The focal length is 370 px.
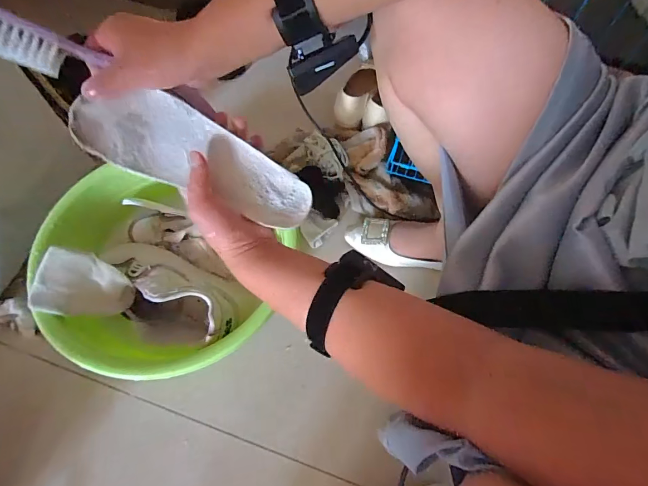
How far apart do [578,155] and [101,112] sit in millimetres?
442

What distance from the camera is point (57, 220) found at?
1.733 ft

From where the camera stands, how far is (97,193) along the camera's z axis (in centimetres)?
56.5

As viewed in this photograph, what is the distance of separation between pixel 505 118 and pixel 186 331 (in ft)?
1.549

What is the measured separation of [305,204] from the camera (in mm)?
368

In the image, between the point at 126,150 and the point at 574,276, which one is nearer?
the point at 574,276

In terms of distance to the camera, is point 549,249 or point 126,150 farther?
point 126,150

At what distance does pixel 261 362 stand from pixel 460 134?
17.40 inches

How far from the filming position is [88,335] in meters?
0.467

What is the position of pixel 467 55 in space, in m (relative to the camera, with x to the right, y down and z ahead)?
(0.124, -0.161, 0.317)

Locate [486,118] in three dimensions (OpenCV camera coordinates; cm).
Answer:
(14.9, -11.4, 33.7)

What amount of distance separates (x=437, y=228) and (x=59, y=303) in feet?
1.811

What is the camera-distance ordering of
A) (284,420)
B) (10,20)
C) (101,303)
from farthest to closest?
(284,420)
(101,303)
(10,20)

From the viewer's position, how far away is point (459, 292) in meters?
0.328

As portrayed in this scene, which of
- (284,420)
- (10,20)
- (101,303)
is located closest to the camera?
(10,20)

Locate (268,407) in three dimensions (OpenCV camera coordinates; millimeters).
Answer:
(-85, 251, 560)

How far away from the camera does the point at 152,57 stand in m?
0.323

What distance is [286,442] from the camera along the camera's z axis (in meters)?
0.539

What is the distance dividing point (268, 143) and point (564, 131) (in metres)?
0.713

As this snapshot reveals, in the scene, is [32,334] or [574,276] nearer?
[574,276]

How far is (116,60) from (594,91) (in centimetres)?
43.5

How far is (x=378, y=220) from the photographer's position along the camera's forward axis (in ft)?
2.204

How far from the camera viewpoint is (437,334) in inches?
10.20
